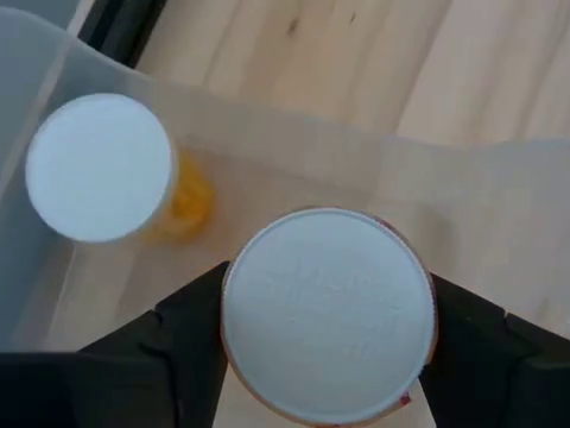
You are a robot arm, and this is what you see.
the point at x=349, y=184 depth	0.181 m
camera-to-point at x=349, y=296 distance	0.080 m
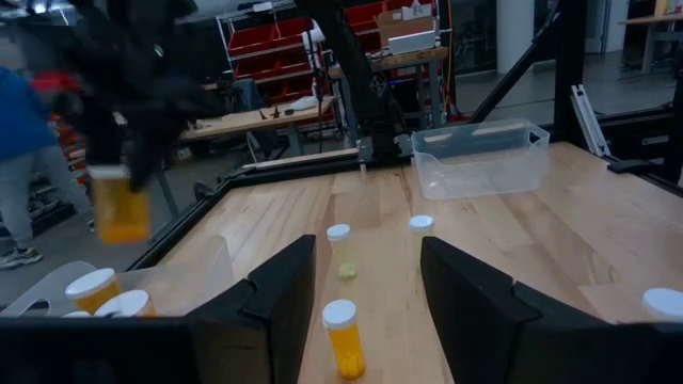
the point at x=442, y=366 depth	0.276 m
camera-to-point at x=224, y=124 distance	2.537 m
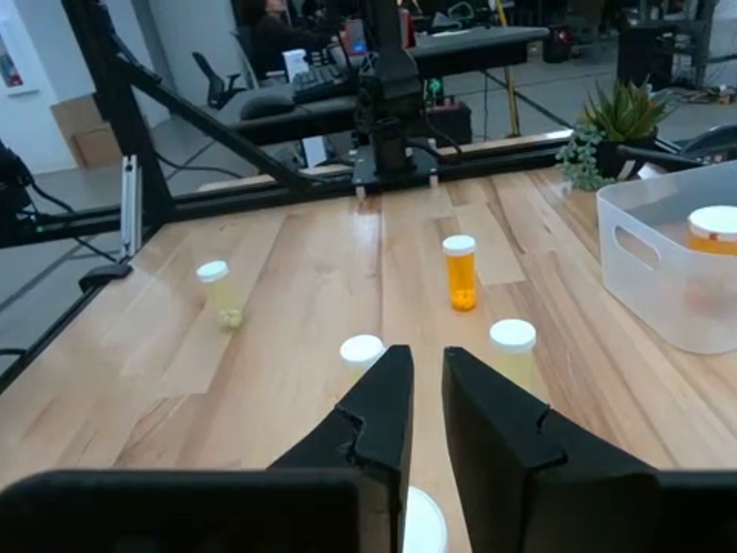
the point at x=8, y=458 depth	0.357 m
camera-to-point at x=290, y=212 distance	0.716 m
